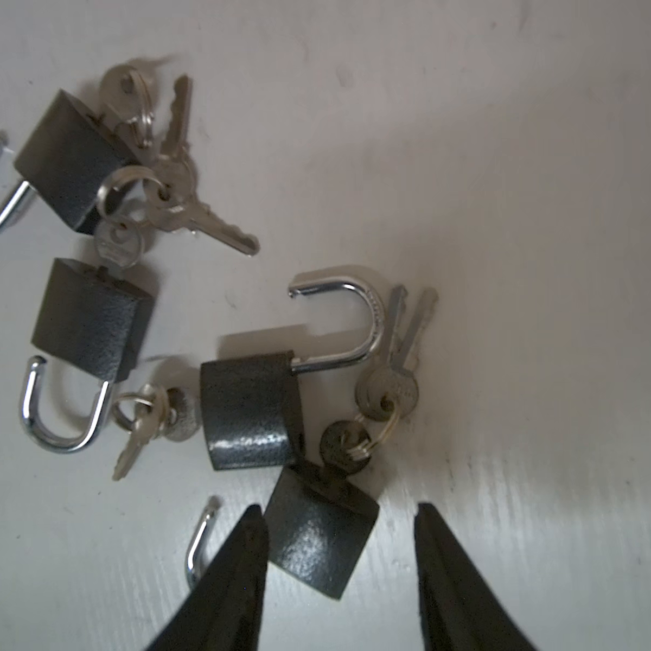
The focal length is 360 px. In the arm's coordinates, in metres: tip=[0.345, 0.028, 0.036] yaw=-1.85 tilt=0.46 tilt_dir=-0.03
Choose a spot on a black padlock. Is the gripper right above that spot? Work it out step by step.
Black padlock: pixel (69, 154)
Where the gripper would land: (342, 496)
Offset right in the image ≈ -0.082 m
Offset up in the image ≈ 0.097 m
Image right, in the arm's axes = (cos(yaw), sin(yaw)) = (cos(-1.85), sin(-1.85)) = (-0.276, -0.961)
Image up, in the arm's axes = (-sin(yaw), cos(yaw)) = (0.961, -0.276)
Move = offset right · image right + offset up · image up = -0.082 · (-0.276, -0.961) + 0.097 · (0.961, -0.276) = (0.116, 0.052) m
New position = tip + move = (0.345, 0.028) + (0.116, 0.052) = (0.461, 0.080) m
Length of the move = √(0.116² + 0.052²) = 0.127 m
Lined up (within 0.02 m)? 0.127 ≥ 0.02, so no
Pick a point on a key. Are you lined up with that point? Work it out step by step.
Key: pixel (388, 387)
Where the gripper would land: (342, 496)
Offset right in the image ≈ 0.013 m
Offset up in the image ≈ 0.030 m
Image right, in the arm's axes = (cos(yaw), sin(yaw)) = (cos(-1.85), sin(-1.85)) = (-0.276, -0.961)
Image up, in the arm's axes = (-sin(yaw), cos(yaw)) = (0.961, -0.276)
Move = offset right · image right + offset up · image up = 0.013 · (-0.276, -0.961) + 0.030 · (0.961, -0.276) = (0.025, -0.021) m
New position = tip + move = (0.345, 0.028) + (0.025, -0.021) = (0.370, 0.007) m
Length of the move = √(0.025² + (-0.021)²) = 0.033 m
Lined up (within 0.02 m)? 0.033 ≥ 0.02, so no
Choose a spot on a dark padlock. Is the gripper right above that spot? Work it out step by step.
Dark padlock: pixel (95, 310)
Where the gripper would land: (342, 496)
Offset right in the image ≈ -0.078 m
Offset up in the image ≈ 0.053 m
Image right, in the arm's axes = (cos(yaw), sin(yaw)) = (cos(-1.85), sin(-1.85)) = (-0.276, -0.961)
Image up, in the arm's axes = (-sin(yaw), cos(yaw)) = (0.961, -0.276)
Move = offset right · image right + offset up · image up = -0.078 · (-0.276, -0.961) + 0.053 · (0.961, -0.276) = (0.072, 0.060) m
New position = tip + move = (0.345, 0.028) + (0.072, 0.060) = (0.417, 0.088) m
Length of the move = √(0.072² + 0.060²) = 0.094 m
Lined up (within 0.02 m)? 0.094 ≥ 0.02, so no
